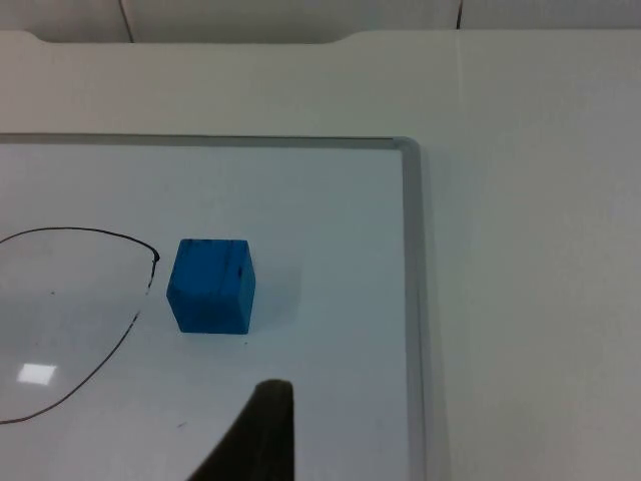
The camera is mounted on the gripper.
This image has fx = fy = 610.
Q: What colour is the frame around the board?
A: The board's frame is grey.
Q: Does the point at (531, 374) lie beyond 0.2 metres of the camera? Reply YES or NO.
A: YES.
Q: Looking at this photo, would you say the point at (310, 452) is nearer to the camera than the point at (551, 183)? Reply YES or NO.
A: YES.
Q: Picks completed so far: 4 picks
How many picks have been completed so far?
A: 4 picks
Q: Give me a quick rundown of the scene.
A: A framed whiteboard lies on a pale surface, with a blue cube resting on it. A curved black line is drawn to the left of the cube, and a dark, blurry shape pokes in from the bottom edge.
Q: How far away from the viewer does the blue cube at (211, 286) sit?
A: 0.412 metres.
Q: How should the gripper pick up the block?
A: Grip opposite sides, lift straight up.
